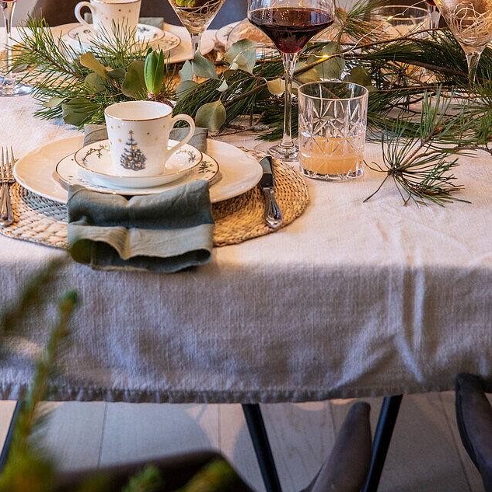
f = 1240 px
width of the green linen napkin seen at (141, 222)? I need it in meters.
About 0.15 m
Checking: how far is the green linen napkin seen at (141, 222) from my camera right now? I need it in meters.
About 1.28 m
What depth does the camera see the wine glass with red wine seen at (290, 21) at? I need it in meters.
About 1.51 m
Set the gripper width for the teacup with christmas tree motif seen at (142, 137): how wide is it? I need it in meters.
About 0.09 m
